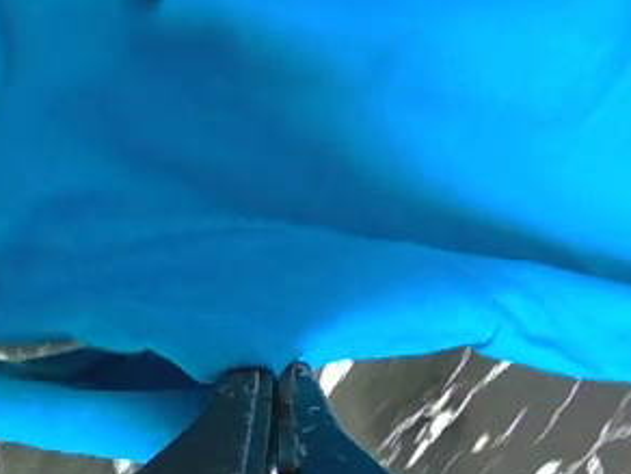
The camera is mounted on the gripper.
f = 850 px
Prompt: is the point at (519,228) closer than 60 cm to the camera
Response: yes

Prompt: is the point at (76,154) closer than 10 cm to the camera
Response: no

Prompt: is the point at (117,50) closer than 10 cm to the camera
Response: no

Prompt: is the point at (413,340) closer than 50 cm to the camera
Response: yes

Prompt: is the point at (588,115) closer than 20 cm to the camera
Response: no

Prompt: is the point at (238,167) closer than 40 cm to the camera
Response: yes

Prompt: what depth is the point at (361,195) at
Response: 26.4 cm from the camera.

